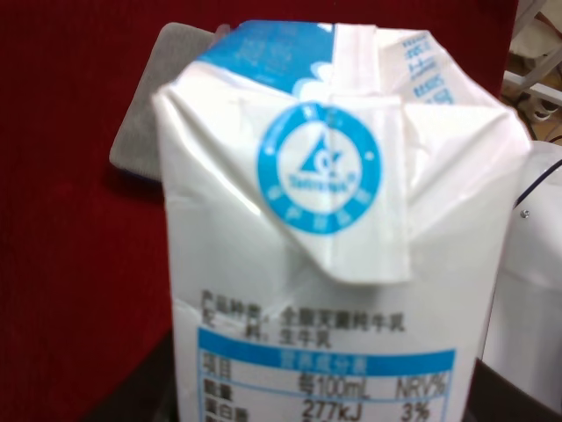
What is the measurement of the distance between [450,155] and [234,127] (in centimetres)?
2.7

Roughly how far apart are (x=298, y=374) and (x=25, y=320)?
326 mm

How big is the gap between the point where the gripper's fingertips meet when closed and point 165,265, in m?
0.26

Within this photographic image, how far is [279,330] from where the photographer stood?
0.218 ft

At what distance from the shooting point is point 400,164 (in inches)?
2.56

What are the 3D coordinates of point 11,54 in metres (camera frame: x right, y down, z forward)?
(-0.197, -0.114, 0.391)

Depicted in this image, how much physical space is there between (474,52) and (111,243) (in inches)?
12.40

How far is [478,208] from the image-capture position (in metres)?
0.07

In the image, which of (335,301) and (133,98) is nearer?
(335,301)

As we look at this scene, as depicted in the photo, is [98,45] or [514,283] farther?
[514,283]

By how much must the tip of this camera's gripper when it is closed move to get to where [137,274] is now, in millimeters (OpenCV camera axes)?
(-101, 14, 238)

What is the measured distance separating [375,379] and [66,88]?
1.243 ft

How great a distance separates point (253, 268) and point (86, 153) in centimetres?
34.2

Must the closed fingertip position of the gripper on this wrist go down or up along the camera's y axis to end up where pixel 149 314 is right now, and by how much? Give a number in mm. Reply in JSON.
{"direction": "down", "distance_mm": 39}

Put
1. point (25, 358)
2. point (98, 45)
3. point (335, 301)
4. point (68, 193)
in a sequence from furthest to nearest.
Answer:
point (98, 45)
point (68, 193)
point (25, 358)
point (335, 301)

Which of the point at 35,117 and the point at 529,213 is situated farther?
the point at 529,213

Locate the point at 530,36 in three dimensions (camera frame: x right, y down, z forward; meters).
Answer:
(0.682, -0.486, 1.495)

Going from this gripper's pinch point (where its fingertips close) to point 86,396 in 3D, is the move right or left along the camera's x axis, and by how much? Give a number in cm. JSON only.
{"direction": "left", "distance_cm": 12.6}

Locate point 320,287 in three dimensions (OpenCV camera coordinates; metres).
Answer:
(0.004, 0.009, 0.065)

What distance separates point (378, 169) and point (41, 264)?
1.109ft

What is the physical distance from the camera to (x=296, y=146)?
6.4cm

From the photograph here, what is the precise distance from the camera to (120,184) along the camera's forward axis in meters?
0.37

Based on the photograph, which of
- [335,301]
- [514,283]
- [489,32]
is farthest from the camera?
[514,283]

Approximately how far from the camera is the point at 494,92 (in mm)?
421

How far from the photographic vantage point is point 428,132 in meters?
0.07

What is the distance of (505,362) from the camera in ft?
1.84

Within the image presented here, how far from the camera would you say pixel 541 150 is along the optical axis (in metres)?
0.65
